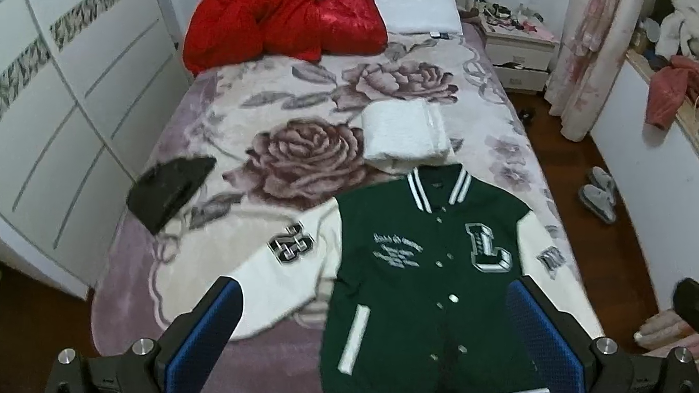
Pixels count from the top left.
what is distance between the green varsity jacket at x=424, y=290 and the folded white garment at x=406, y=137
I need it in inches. About 16.3 in apart.
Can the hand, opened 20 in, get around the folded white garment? yes
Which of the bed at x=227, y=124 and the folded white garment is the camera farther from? the bed
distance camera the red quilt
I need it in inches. It's roughly 45.9 in from the lens.
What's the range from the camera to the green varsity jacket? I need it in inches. About 26.3 in from the camera.
